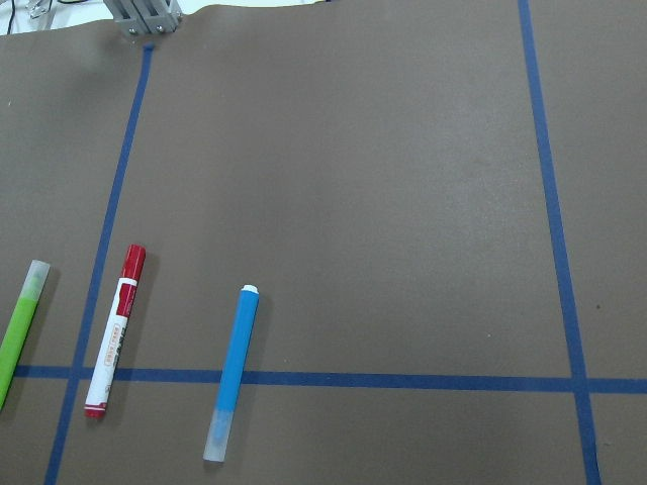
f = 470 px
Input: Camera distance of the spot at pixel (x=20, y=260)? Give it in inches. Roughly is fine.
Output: That's 18 inches.
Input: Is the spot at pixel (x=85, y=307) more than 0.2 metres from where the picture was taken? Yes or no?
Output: Yes
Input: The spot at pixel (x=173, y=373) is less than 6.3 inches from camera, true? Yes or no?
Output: No
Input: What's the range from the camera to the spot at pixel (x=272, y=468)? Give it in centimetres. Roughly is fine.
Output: 34 centimetres, roughly.
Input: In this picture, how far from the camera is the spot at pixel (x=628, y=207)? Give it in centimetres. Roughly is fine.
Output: Roughly 38 centimetres from the viewpoint.
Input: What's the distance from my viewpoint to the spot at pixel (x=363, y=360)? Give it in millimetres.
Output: 361 millimetres from the camera.
